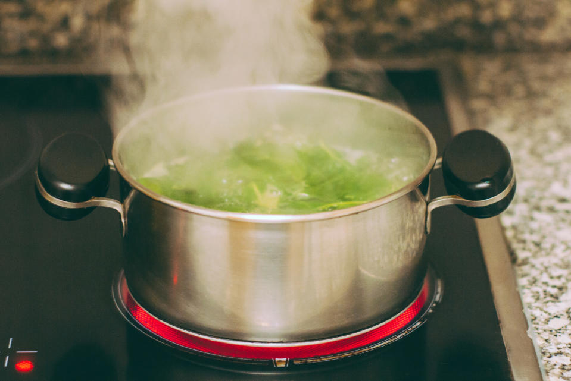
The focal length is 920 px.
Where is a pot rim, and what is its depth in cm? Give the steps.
Position in the image: (275, 217)
Endpoints: (114, 160), (435, 160)
Span in the image = 435 − 114 = 321 px
True span ≈ 18.8 cm
Depth = focal length × true span / span in the image = 920 × 18.8 / 321 = 53.9 cm
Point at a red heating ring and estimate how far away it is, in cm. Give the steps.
Position in the image: (277, 348)
Endpoints: (142, 324), (413, 320)
Span in the image = √((413 − 142)² + (324 − 320)²) = 271 px
True span ≈ 17.4 cm
Depth = focal length × true span / span in the image = 920 × 17.4 / 271 = 59.1 cm
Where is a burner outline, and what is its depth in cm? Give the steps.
Position in the image: (278, 359)
Endpoints: (136, 328), (426, 318)
Span in the image = √((426 − 136)² + (328 − 318)²) = 290 px
True span ≈ 18.9 cm
Depth = focal length × true span / span in the image = 920 × 18.9 / 290 = 60.0 cm
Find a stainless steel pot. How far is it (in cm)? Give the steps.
Position in the image: (272, 249)
Endpoints: (50, 213), (508, 202)
Span in the image = √((508 − 50)² + (213 − 202)²) = 458 px
True span ≈ 28.5 cm
Depth = focal length × true span / span in the image = 920 × 28.5 / 458 = 57.2 cm
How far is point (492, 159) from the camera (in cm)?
58.4
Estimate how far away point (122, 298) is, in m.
0.634
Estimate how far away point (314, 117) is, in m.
0.734
